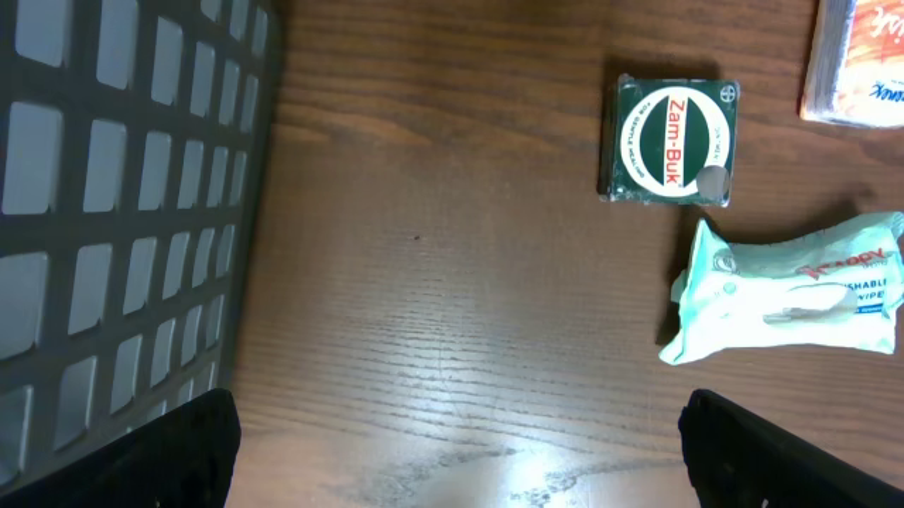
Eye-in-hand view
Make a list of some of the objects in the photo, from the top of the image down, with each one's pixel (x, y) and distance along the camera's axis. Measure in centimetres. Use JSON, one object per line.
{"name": "gray plastic basket", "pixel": [133, 133], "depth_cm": 14.4}
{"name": "green Zam-Buk box", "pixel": [665, 141], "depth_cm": 23.2}
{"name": "white wet wipe packet", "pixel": [842, 285], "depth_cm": 22.3}

